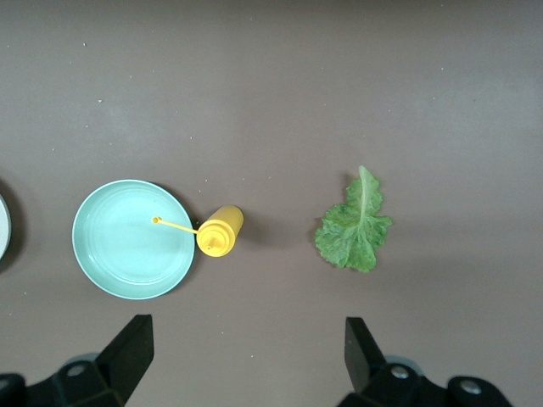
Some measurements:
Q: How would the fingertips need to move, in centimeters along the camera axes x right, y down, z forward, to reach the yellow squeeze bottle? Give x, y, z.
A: [-5.7, -2.6, 23.1]
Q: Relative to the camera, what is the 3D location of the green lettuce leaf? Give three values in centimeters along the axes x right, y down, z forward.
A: [12.2, 5.1, 52.9]
